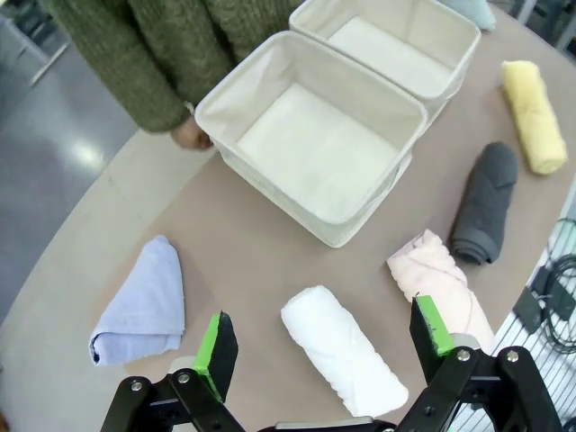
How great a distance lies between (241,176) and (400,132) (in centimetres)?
28.1

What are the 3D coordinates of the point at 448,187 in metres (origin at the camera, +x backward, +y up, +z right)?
(-0.517, 0.057, 0.280)

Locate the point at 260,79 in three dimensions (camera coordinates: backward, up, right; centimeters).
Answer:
(-51.4, 23.7, -4.5)

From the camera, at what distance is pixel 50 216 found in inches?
67.73

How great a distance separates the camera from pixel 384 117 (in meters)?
0.492

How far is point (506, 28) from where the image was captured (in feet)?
1.895

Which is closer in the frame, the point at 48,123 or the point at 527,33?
the point at 527,33

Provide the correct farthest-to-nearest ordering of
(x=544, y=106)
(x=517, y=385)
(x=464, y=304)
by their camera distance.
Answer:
(x=544, y=106) > (x=464, y=304) > (x=517, y=385)

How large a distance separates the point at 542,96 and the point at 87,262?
196.6 centimetres

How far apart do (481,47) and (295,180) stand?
0.537 meters

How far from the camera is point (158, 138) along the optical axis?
1658mm

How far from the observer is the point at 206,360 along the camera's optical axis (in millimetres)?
108

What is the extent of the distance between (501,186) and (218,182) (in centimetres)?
48.1

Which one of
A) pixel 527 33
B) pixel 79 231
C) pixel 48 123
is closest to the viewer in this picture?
pixel 527 33

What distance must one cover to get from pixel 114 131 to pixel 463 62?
6.368 feet

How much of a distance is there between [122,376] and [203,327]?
1230 mm

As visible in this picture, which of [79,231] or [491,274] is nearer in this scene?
[491,274]

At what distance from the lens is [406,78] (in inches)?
22.40

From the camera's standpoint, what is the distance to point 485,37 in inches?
22.71

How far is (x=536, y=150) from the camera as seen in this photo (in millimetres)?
453

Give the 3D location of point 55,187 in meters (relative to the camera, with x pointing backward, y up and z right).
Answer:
(-1.770, 0.217, -1.531)

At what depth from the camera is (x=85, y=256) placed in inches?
61.17

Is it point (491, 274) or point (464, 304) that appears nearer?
point (464, 304)
